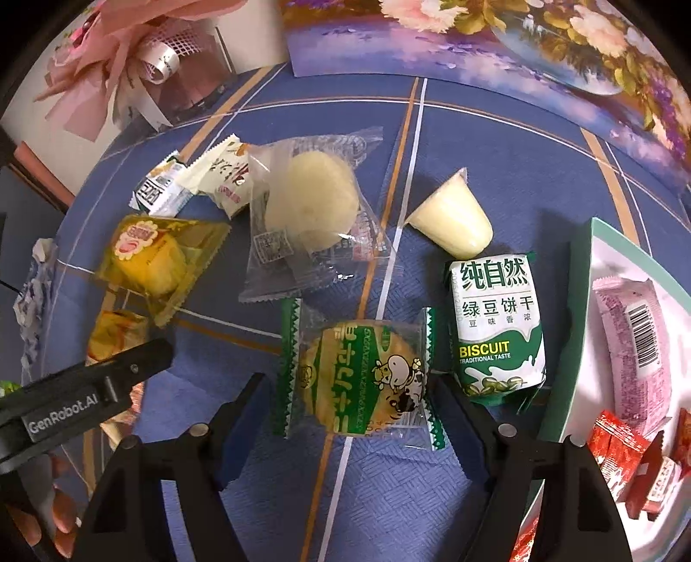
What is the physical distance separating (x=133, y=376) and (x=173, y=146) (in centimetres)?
28.0

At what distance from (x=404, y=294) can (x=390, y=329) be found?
0.032m

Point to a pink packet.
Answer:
(630, 346)

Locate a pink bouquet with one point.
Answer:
[121, 56]

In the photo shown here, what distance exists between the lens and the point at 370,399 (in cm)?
10.0

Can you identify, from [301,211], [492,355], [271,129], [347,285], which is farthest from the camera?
[271,129]

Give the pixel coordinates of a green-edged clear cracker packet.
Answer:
[358,376]

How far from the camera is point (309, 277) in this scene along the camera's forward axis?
0.447ft

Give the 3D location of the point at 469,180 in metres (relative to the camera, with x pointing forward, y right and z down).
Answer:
(0.150, 0.079, -0.083)

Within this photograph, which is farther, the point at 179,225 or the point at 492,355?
the point at 179,225

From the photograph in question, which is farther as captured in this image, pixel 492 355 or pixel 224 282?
pixel 224 282

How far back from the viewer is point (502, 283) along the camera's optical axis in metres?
0.104

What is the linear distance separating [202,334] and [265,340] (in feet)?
0.146

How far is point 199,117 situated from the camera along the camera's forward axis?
24.0 cm

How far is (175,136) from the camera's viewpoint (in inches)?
9.24

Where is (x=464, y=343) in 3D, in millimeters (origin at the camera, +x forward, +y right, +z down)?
(99, 46, 15)

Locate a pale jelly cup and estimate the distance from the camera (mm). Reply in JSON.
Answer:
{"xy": [454, 220], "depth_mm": 113}

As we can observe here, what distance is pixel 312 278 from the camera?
13.8 cm

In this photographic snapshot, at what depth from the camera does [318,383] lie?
0.104 meters

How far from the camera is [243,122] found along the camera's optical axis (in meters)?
0.211

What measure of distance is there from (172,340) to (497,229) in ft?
0.704

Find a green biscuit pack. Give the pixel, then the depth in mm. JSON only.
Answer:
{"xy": [496, 328], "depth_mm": 98}
